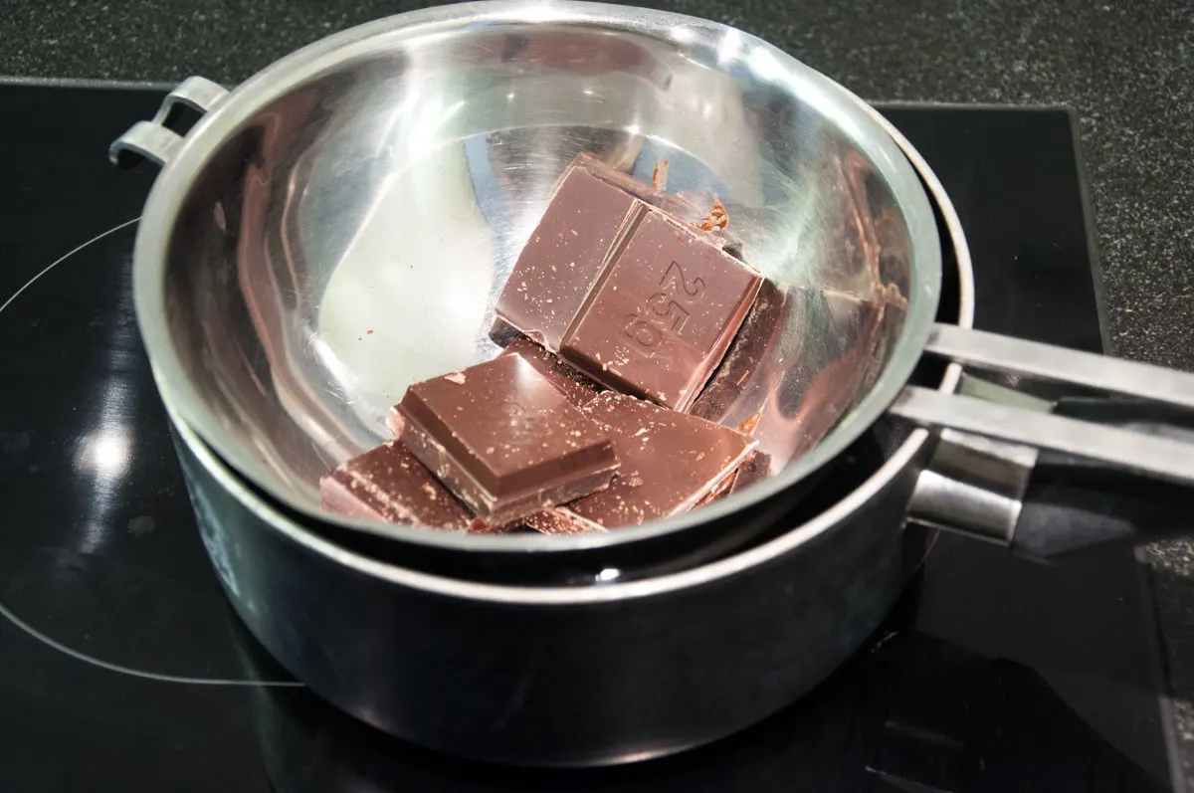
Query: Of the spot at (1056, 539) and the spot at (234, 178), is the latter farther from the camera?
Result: Yes
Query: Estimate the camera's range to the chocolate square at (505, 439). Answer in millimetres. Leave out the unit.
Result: 343
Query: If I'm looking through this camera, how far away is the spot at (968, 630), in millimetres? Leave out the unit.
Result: 357
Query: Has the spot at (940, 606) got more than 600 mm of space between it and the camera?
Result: No
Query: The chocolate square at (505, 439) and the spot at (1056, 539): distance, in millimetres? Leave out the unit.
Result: 110
